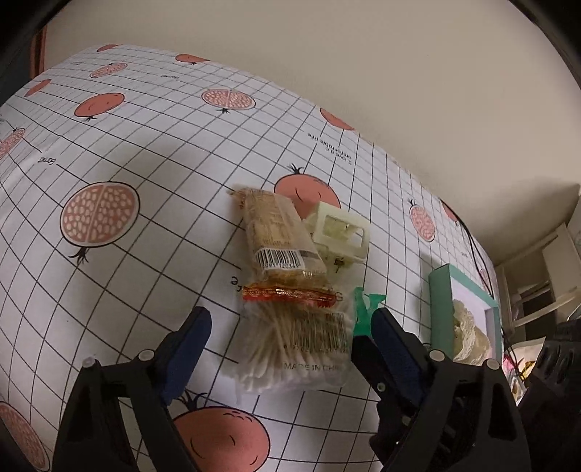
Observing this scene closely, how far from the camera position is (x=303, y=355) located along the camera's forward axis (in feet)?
0.337

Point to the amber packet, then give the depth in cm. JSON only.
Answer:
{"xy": [270, 232], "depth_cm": 12.5}

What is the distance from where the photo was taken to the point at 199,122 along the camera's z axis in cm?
19.6

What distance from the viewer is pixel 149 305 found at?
11.4 centimetres

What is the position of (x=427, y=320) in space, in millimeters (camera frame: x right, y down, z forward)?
(154, 79, 206)

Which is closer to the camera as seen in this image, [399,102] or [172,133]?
[172,133]

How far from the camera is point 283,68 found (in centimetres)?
28.9

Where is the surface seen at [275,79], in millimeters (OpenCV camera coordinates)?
(-23, -290, 299)

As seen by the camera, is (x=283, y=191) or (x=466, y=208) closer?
(x=283, y=191)

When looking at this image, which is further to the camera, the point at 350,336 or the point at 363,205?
the point at 363,205

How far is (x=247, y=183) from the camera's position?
18.4cm

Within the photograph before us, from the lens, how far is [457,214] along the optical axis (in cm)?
41.0

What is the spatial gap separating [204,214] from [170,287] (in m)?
0.060

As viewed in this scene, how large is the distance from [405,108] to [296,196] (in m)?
0.297

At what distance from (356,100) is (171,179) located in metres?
0.331

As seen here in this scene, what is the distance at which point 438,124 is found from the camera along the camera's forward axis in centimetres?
29.3

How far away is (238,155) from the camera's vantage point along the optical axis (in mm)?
195

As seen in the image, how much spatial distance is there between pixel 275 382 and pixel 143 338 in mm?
80
